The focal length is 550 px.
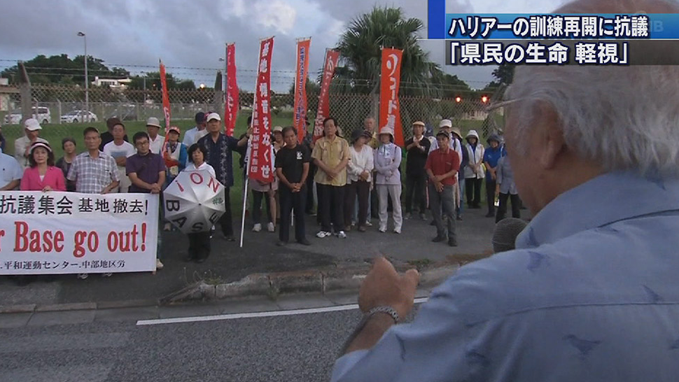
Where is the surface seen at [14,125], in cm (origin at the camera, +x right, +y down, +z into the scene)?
(-537, -108, 908)

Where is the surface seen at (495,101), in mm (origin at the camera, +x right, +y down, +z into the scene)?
(415, -238, 1472)

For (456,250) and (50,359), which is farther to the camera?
(456,250)

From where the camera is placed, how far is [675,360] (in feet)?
3.06

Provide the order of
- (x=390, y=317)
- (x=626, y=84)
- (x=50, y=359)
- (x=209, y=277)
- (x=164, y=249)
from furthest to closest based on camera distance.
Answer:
(x=164, y=249)
(x=209, y=277)
(x=50, y=359)
(x=390, y=317)
(x=626, y=84)

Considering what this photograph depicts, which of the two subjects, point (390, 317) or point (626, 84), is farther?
point (390, 317)

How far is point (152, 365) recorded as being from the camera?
435cm

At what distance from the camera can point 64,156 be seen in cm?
804

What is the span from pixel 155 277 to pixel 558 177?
21.9ft

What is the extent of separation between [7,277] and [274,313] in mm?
3646

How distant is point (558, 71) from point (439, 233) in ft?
26.9

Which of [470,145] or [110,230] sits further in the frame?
[470,145]

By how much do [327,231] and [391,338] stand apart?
328 inches

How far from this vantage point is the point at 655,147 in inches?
39.5

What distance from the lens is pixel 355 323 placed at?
540cm

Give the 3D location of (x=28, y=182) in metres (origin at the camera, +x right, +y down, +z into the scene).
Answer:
(-3.99, -0.11, 7.05)

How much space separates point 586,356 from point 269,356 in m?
3.91

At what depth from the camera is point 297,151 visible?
28.8ft

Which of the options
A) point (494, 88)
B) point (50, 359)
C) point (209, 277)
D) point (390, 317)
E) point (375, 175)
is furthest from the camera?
point (375, 175)

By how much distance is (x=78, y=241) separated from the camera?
23.0 feet

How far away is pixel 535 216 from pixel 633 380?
1.14ft

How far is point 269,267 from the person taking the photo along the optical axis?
7276 millimetres

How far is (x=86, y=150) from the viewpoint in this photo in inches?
299
